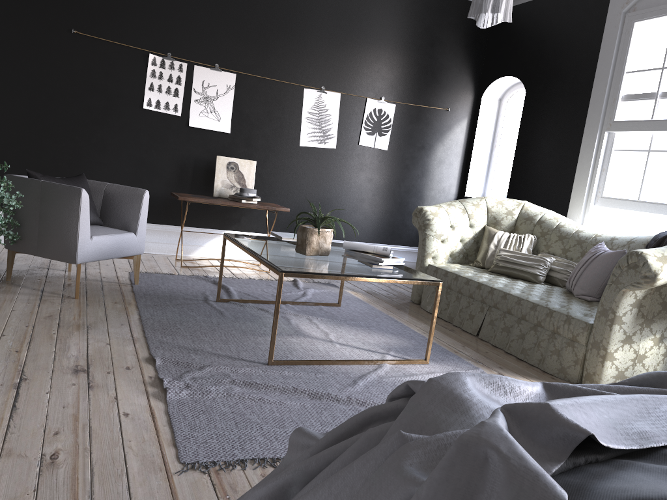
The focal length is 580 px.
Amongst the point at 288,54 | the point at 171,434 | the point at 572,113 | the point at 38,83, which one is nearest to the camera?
the point at 171,434

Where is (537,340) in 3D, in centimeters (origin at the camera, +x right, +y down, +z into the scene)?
(145, 56, 413)

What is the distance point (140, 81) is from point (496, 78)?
430 cm

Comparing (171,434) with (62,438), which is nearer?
(62,438)

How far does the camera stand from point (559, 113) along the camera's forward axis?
631 centimetres

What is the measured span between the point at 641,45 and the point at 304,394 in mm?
4665

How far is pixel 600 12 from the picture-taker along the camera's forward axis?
5.88 m

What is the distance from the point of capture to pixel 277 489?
122 centimetres

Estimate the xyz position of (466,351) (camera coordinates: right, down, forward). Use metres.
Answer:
(0.97, 0.66, 4.21)

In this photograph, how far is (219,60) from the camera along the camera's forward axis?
6.27 m

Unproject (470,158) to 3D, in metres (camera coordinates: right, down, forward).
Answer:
(1.83, -1.37, 7.69)

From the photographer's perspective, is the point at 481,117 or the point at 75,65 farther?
the point at 481,117

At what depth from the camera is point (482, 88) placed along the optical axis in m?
7.55

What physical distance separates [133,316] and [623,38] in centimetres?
505

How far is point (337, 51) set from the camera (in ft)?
22.2

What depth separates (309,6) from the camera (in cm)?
653

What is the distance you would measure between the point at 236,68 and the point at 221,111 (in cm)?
51

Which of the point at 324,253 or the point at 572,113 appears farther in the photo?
the point at 572,113

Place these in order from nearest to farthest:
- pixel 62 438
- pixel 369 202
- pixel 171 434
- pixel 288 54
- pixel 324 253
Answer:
pixel 62 438 → pixel 171 434 → pixel 324 253 → pixel 288 54 → pixel 369 202

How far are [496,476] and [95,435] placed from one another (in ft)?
6.14

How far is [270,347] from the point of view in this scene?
3.30 metres

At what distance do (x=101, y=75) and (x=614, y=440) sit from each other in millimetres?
5997

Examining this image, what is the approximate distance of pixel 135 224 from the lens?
4681 millimetres
